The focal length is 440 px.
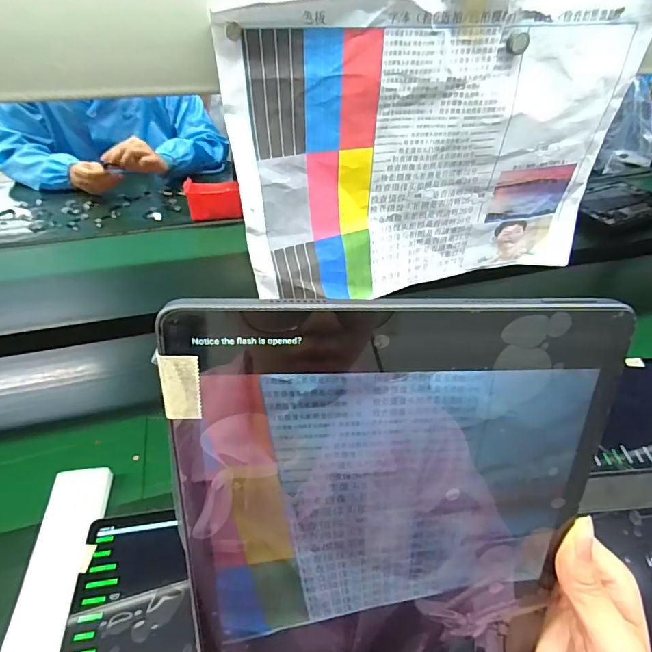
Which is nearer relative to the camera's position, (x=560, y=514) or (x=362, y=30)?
(x=560, y=514)

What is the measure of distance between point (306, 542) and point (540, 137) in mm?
321

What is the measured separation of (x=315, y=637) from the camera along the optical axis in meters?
0.408

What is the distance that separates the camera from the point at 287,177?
0.297 meters

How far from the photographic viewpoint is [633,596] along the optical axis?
18.9cm

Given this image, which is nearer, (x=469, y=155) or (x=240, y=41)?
(x=240, y=41)

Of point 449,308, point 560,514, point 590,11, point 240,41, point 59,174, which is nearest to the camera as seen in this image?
point 449,308

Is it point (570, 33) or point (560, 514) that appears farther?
point (570, 33)

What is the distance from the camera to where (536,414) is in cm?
16.5

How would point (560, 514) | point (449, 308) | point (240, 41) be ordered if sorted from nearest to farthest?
point (449, 308)
point (560, 514)
point (240, 41)

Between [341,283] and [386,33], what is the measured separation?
0.165 m

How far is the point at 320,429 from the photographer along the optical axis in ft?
0.533

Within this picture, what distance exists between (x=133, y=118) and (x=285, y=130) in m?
1.099

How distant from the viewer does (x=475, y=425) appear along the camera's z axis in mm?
165

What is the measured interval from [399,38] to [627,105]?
145.4 centimetres

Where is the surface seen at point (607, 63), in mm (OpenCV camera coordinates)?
(197, -182, 300)

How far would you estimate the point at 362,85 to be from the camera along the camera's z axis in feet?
0.890

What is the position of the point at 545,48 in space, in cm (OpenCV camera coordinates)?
(14.4, -18.1, 28.4)

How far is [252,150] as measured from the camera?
0.916ft

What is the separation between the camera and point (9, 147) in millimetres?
1125

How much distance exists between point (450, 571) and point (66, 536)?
0.396 meters

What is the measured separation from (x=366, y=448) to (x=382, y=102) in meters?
0.225

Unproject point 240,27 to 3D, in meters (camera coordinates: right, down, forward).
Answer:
(-0.045, -0.159, 0.239)
